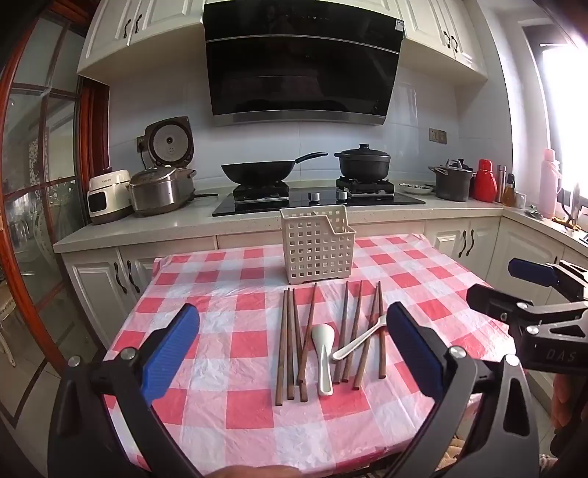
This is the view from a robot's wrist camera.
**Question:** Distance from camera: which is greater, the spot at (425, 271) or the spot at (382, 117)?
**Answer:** the spot at (382, 117)

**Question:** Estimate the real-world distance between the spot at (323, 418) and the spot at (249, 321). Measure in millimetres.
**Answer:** Straight line: 213 millimetres.

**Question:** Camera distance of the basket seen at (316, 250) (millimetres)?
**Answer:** It's about 462 millimetres away.

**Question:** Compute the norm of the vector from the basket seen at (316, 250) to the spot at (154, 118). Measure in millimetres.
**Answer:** Just about 1200 millimetres.

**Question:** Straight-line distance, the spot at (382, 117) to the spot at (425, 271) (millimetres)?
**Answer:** Somewhere around 949 millimetres.

